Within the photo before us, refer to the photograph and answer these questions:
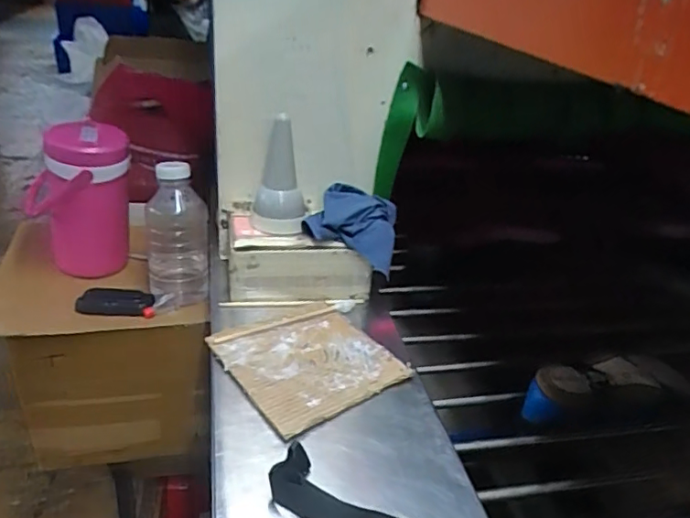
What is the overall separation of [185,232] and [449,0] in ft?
1.696

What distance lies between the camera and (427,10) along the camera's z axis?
75.8 centimetres

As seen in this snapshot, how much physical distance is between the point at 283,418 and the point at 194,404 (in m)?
0.402

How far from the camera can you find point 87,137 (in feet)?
2.691

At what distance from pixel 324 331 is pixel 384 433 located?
0.567 ft

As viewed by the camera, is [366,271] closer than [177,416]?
Yes

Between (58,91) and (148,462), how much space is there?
191.1 cm

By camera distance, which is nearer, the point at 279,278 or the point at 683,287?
the point at 279,278

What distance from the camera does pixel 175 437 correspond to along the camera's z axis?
36.85 inches

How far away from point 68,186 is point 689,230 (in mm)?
1059

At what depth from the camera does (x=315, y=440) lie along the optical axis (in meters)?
0.538

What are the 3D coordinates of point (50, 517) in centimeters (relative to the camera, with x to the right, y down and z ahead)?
(-69.9, 61.4, 129.4)

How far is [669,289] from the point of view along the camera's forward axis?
3.100 ft

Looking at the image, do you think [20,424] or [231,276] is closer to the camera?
[231,276]

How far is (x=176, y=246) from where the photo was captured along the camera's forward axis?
859 mm

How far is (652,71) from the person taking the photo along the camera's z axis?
33.5 cm

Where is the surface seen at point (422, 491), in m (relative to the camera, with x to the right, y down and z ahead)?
(0.072, 0.215, 0.505)

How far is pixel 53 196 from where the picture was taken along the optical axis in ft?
2.884

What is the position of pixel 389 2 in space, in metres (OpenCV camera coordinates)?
(0.055, -0.319, 0.677)

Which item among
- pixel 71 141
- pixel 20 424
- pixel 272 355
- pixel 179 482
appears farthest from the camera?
pixel 20 424

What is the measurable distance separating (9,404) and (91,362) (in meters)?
0.998

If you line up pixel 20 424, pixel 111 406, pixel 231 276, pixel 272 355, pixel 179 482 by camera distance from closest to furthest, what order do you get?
pixel 272 355
pixel 231 276
pixel 111 406
pixel 179 482
pixel 20 424

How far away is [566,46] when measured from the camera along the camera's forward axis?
0.846m
